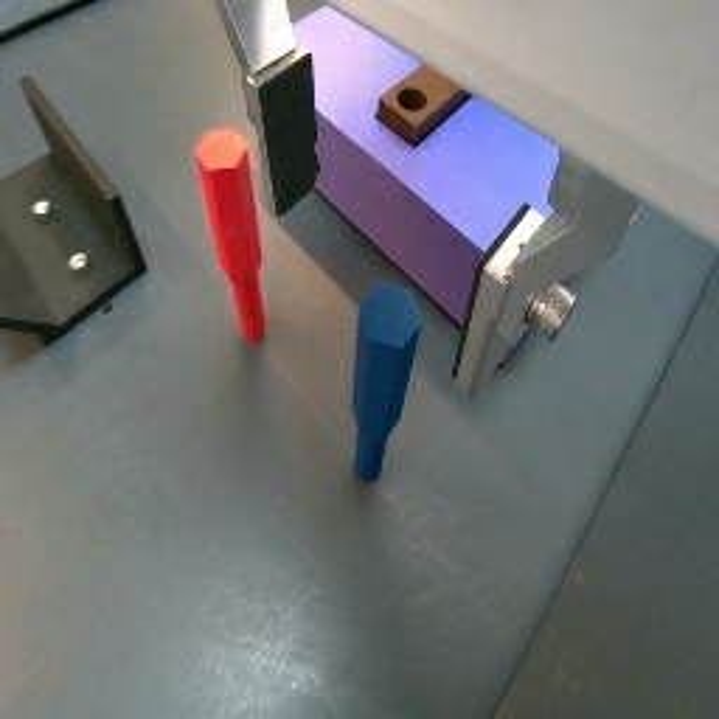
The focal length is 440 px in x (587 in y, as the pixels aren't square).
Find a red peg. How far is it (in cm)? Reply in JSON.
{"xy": [223, 155], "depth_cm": 18.7}
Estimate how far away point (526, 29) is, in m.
0.065
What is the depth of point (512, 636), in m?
0.206
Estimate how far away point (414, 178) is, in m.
0.255
